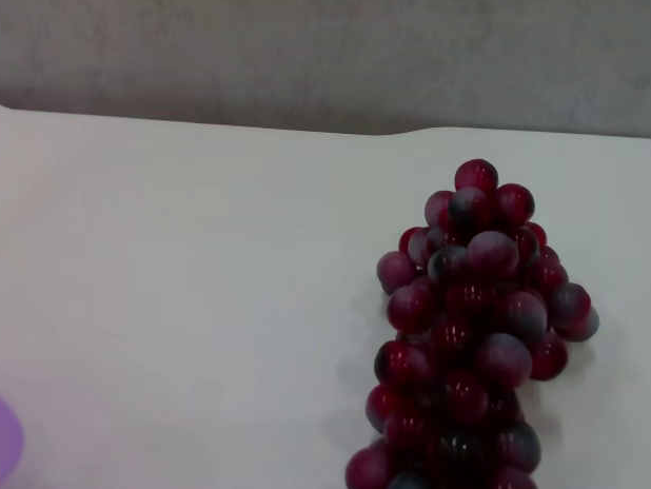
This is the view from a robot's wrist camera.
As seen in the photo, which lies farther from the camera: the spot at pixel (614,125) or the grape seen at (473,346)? That's the spot at pixel (614,125).
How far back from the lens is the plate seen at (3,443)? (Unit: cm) 24.3 cm from the camera.
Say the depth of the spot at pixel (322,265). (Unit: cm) It's about 33.5 cm away.
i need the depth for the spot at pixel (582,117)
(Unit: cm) 46.5 cm.
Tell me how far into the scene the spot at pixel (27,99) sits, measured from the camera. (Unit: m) It's 0.582 m away.
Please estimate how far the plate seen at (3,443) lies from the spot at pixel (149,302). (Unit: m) Around 0.090 m.
